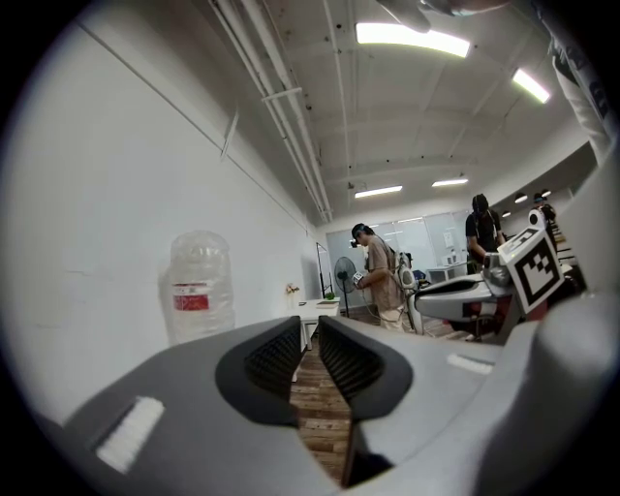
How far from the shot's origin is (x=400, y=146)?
2.800m

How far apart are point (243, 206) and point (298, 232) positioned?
5.303ft

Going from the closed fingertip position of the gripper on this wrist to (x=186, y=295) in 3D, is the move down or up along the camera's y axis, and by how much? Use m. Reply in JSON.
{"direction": "down", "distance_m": 0.121}

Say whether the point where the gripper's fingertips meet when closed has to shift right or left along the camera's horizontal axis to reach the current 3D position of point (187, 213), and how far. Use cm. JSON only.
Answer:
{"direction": "left", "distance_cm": 67.3}

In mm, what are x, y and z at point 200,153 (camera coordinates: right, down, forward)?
(-722, -605, 714)

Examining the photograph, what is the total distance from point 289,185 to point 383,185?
302.4 cm

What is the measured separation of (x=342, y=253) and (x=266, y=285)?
10.979ft

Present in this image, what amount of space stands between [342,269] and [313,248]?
3.384 ft

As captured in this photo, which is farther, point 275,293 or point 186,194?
point 275,293

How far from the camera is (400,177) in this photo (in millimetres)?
3653

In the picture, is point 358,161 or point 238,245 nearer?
point 238,245

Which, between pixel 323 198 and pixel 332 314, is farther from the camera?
pixel 323 198

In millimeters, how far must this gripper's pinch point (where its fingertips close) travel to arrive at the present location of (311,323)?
1338

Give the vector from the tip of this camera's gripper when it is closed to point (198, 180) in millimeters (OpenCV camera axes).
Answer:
(-695, -455, 600)

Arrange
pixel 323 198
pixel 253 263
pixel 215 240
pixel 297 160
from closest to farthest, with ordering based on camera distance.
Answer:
1. pixel 215 240
2. pixel 253 263
3. pixel 297 160
4. pixel 323 198

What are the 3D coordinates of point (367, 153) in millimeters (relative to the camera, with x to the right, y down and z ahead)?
(1350, -2259, 3063)

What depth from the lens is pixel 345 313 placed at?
345.2 centimetres

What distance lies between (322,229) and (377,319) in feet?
9.831

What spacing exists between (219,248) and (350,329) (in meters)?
0.607

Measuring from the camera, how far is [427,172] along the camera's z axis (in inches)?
132.15

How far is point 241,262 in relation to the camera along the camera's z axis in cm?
104.2

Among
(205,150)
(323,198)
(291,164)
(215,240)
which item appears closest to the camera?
(215,240)

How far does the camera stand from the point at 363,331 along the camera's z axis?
72 mm

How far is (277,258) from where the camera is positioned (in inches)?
65.83

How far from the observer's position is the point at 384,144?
2779 millimetres

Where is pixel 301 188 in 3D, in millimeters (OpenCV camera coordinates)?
(-256, -1504, 3602)

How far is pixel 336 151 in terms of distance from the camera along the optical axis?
9.544ft
